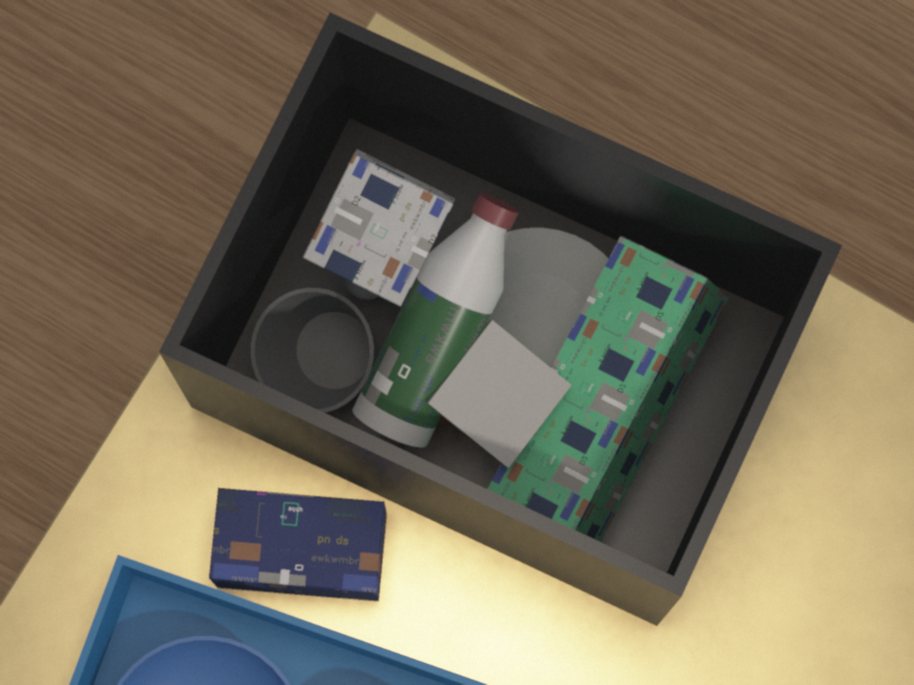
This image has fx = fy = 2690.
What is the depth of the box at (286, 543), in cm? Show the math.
Physical size ≈ 12.1 cm
Opposite edges: (213, 537), (383, 551)
Size in the image = √((383 − 213)² + (551 − 537)²) = 171 px
Distance = focal length × physical size ÷ size in the image = 2690 × 12.1 ÷ 171 = 190.3 cm
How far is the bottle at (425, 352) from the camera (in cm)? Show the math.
Physical size ≈ 18.0 cm
Opposite edges: (385, 435), (500, 201)
Size in the image = √((500 − 385)² + (435 − 201)²) = 261 px
Distance = focal length × physical size ÷ size in the image = 2690 × 18.0 ÷ 261 = 185.5 cm
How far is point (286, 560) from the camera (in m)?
1.902
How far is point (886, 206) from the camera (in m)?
2.766
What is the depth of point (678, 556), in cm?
185.5
